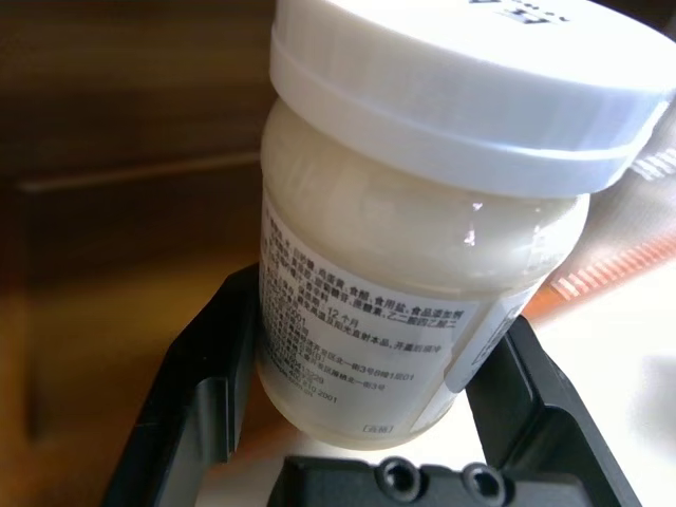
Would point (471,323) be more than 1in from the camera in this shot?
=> yep
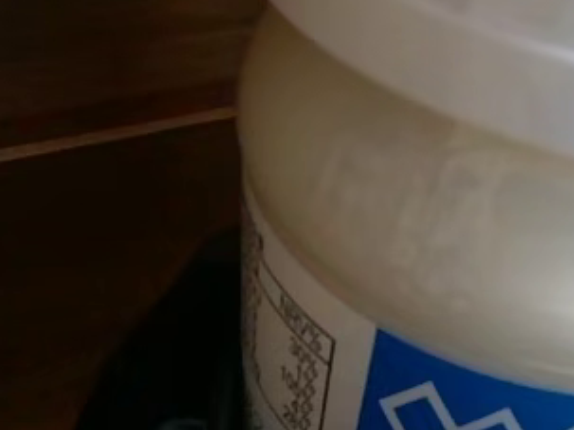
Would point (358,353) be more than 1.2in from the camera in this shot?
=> yep
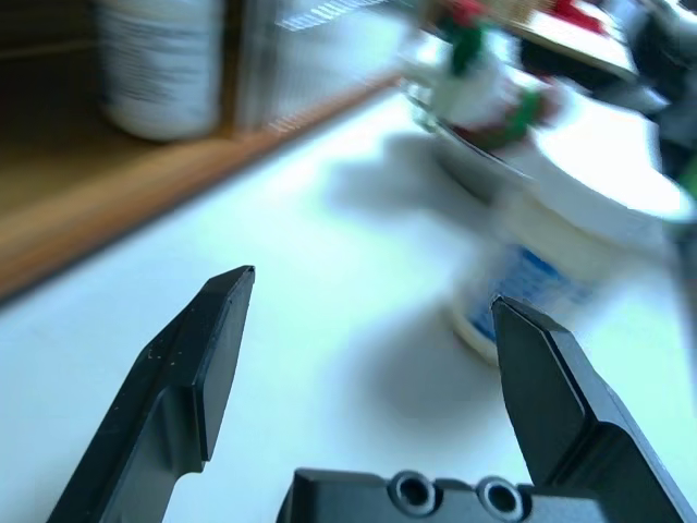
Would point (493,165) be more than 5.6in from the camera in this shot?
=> yep
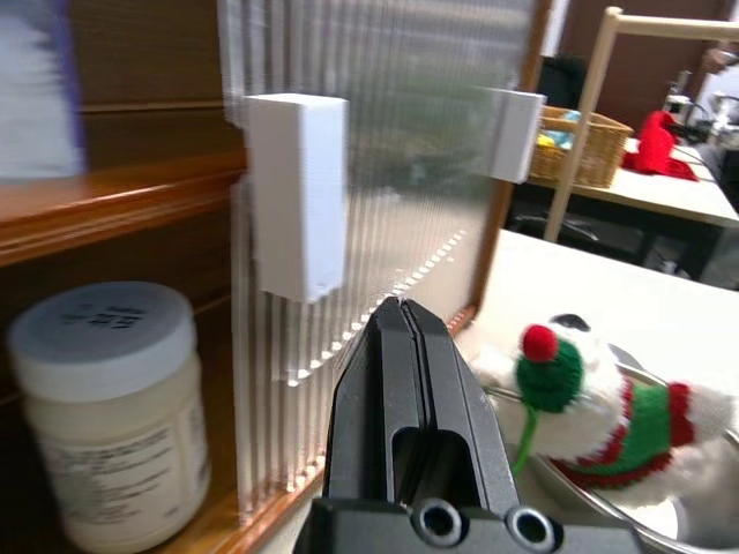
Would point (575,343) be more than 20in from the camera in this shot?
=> nope
